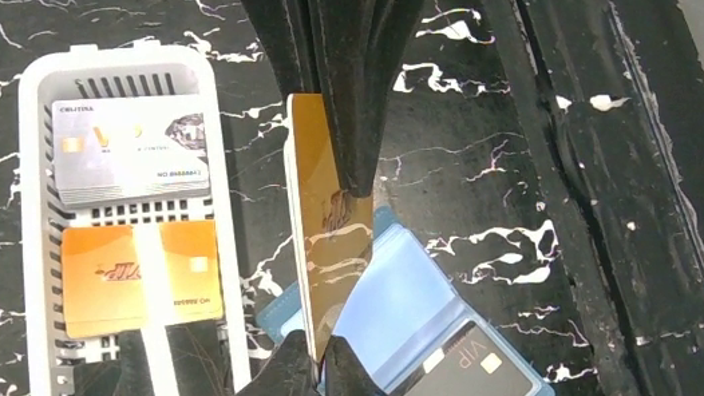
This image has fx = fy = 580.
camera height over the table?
34.8 centimetres.
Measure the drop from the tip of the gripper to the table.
19.8 centimetres.
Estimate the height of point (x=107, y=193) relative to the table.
1.7 centimetres.
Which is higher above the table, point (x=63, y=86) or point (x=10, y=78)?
Point (x=63, y=86).
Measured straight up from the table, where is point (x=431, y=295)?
1.5 centimetres.
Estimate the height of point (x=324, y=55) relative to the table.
24.0 centimetres.
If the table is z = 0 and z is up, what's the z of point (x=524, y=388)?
1.6 centimetres.
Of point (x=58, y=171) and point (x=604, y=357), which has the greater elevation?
Point (x=58, y=171).
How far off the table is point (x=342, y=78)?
23.7 centimetres.
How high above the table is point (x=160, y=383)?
1.5 centimetres.
